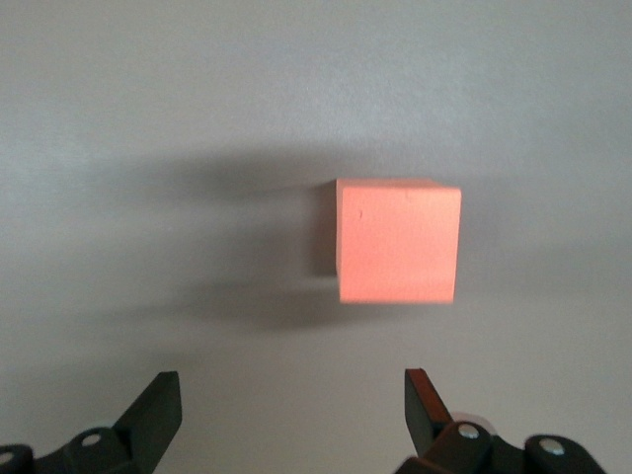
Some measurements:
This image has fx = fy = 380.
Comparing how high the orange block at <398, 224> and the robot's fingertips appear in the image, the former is higher.
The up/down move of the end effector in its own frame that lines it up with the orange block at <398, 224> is 6.2 centimetres up.
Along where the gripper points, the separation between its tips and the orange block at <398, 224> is 4.3 centimetres.
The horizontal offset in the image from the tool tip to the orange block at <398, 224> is 5.3 centimetres right.
